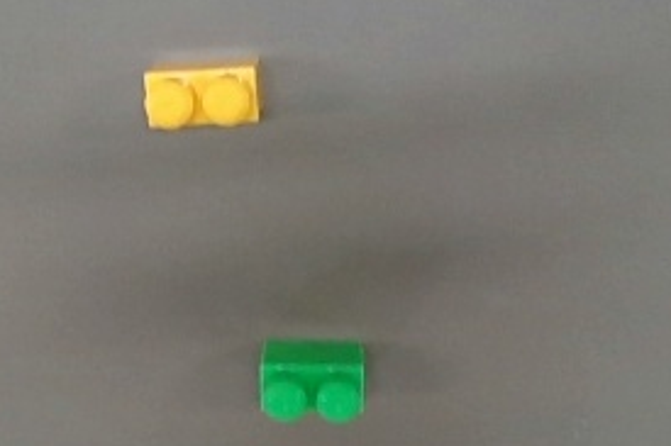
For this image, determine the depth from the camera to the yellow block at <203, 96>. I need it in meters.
0.521 m.
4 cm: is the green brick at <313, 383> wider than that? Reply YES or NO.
YES.
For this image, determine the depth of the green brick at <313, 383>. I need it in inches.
22.4 in from the camera.
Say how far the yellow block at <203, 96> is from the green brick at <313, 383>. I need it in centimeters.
18.6 cm
